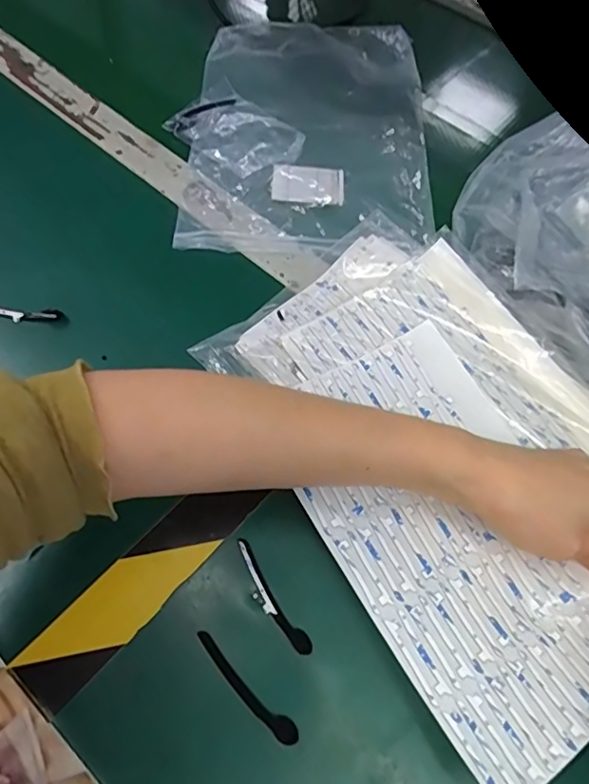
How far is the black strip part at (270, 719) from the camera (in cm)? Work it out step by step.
Endpoints: (197, 636), (298, 741)
True span ≈ 8.0 cm
Span in the image = √((298 - 197)² + (741 - 636)²) = 146 px
Focal length ≈ 540 px
Distance = focal length × true span / span in the image = 540 × 8.0 / 146 = 29.6 cm
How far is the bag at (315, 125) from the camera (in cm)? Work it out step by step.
Endpoints: (163, 127), (423, 127)
True span ≈ 25.0 cm
Span in the image = 423 - 163 = 260 px
Distance = focal length × true span / span in the image = 540 × 25.0 / 260 = 51.9 cm
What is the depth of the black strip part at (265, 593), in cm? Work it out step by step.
Endpoints: (237, 544), (309, 655)
True span ≈ 7.7 cm
Span in the image = √((309 - 237)² + (655 - 544)²) = 132 px
Distance = focal length × true span / span in the image = 540 × 7.7 / 132 = 31.5 cm
